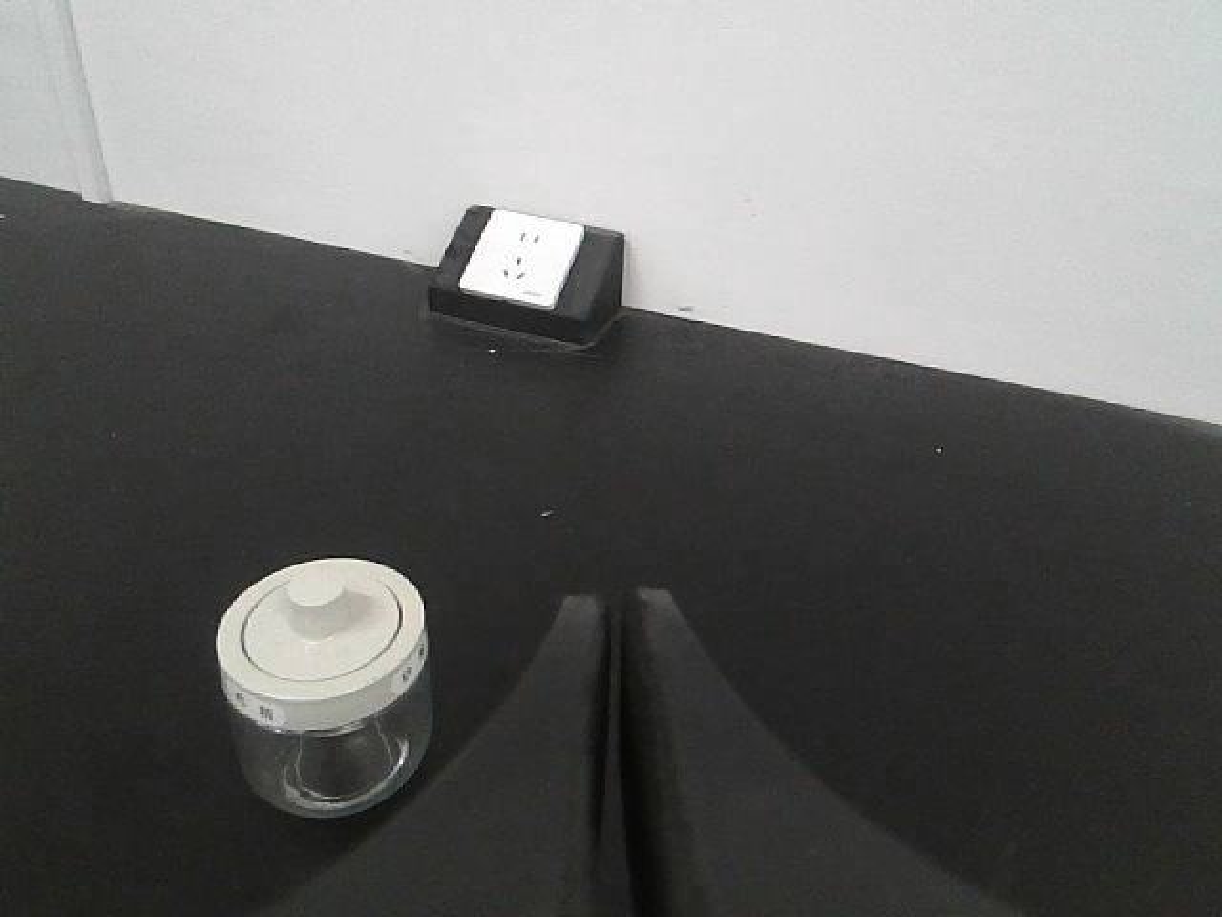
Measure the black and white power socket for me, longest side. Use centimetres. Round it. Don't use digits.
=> sixteen centimetres
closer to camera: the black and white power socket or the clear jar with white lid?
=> the clear jar with white lid
